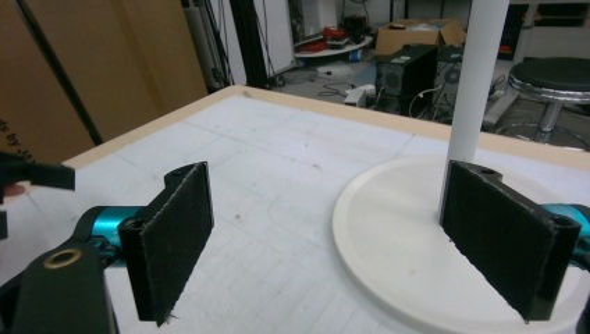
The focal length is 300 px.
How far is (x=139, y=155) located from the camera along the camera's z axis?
47.5 cm

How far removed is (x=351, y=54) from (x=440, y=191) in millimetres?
2826

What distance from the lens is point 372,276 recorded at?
228 mm

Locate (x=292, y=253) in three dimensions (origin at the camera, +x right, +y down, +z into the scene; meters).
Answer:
(-0.001, 0.078, 0.273)

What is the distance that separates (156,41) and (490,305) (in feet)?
6.75

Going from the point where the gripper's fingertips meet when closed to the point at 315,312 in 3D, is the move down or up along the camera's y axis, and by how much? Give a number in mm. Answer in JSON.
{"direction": "down", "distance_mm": 100}

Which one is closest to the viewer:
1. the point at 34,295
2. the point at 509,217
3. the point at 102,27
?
the point at 34,295

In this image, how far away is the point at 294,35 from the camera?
116.32 inches

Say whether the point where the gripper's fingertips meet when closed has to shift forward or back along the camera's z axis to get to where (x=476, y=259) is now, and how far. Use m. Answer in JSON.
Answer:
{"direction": "back", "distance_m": 0.027}

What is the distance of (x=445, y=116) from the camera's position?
1.70 metres

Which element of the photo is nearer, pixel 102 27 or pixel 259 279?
pixel 259 279

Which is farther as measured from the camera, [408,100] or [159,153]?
[408,100]

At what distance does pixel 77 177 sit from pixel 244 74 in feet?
3.67

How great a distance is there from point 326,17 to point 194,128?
2856 millimetres

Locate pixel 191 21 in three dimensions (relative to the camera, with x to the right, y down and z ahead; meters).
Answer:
(-0.711, -1.012, 2.077)

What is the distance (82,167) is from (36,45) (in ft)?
4.69

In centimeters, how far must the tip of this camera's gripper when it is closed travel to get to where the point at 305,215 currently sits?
20.4

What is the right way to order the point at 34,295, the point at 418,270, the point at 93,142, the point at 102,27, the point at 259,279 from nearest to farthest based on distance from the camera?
the point at 34,295, the point at 418,270, the point at 259,279, the point at 102,27, the point at 93,142

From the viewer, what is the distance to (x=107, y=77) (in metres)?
1.66

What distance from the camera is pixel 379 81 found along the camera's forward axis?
1.66 m

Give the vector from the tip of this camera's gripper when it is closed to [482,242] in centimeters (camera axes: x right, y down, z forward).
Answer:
(4.3, 1.3, -3.0)

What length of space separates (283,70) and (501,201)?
8.755 feet

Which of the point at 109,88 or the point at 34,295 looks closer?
the point at 34,295

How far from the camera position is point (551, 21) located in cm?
142.9

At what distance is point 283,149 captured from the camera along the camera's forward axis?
1.412 feet

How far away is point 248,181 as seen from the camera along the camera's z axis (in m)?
0.38

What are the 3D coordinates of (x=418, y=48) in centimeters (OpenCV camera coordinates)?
(70.5, -68.1, 170.8)
